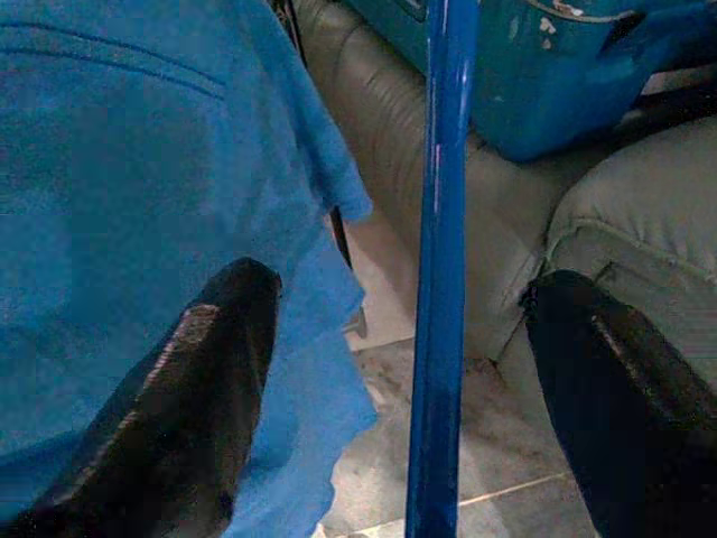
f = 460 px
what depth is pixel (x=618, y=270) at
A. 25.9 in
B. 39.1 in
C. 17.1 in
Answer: C. 17.1 in
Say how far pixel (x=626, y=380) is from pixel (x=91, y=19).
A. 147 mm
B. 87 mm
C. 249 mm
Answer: A. 147 mm
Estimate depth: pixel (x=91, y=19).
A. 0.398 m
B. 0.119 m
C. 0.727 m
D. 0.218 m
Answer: B. 0.119 m
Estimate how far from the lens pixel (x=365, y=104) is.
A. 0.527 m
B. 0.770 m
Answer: B. 0.770 m
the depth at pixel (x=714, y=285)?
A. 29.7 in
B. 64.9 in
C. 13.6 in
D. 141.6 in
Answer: C. 13.6 in
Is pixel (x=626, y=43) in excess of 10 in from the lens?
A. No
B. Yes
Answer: B. Yes
